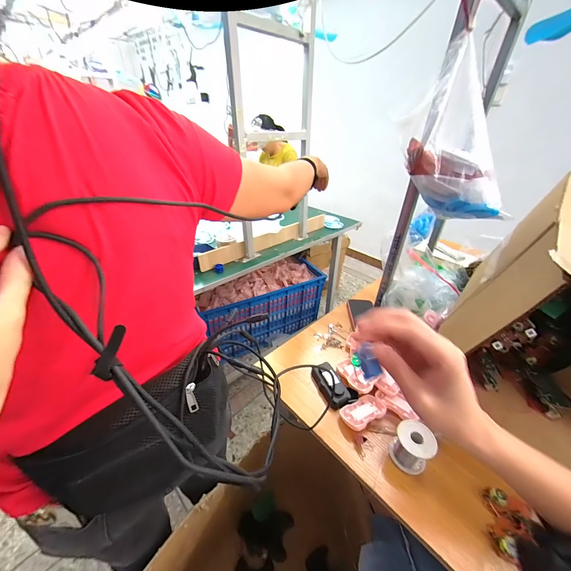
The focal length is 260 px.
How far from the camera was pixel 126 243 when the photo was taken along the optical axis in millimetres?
251

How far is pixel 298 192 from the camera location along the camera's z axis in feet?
1.693

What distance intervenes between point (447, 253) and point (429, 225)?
1.007ft

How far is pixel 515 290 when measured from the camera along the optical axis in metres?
0.425

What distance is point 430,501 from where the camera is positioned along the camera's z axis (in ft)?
1.379

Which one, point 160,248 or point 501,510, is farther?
point 501,510

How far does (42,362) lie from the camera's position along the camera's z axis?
0.253m

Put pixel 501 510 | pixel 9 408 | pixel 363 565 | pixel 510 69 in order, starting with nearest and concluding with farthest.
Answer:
pixel 9 408 < pixel 501 510 < pixel 363 565 < pixel 510 69

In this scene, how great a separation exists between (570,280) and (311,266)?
143.7cm

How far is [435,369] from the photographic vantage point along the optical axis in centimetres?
21.5

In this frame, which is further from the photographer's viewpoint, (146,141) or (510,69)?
(510,69)

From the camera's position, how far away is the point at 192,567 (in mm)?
818

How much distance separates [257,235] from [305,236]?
304 millimetres

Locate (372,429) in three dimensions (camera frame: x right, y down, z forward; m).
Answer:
(0.171, 0.285, 0.510)

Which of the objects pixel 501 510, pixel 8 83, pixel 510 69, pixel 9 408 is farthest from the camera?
pixel 510 69

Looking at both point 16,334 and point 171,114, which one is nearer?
point 16,334

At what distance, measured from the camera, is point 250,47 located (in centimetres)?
163.1

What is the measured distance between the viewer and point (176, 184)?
0.283 meters

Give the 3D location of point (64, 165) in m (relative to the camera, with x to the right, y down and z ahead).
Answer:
(-0.177, -0.096, 0.207)

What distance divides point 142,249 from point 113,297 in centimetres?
5.5

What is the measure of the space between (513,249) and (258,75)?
1.916m

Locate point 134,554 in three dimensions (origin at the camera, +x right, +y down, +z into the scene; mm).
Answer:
(-312, 557, 535)

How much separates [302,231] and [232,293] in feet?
1.772
